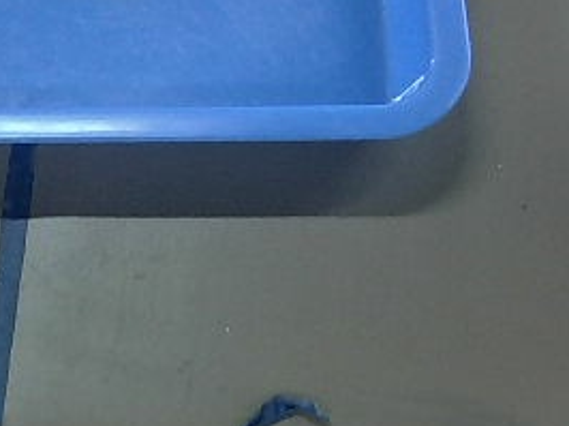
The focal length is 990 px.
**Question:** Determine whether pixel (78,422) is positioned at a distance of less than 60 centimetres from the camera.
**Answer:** yes

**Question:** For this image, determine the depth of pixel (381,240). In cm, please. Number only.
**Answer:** 37.7

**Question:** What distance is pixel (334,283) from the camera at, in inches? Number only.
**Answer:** 14.5

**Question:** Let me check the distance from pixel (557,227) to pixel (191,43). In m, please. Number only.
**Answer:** 0.160

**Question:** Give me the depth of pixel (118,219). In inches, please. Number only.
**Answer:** 14.7

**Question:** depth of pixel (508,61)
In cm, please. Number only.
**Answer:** 41.8

